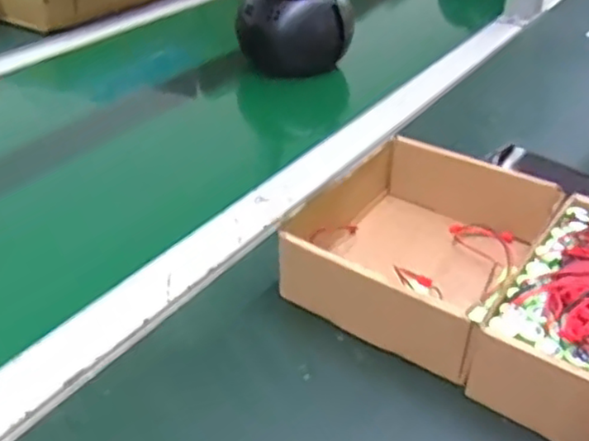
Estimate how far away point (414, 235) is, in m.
0.425
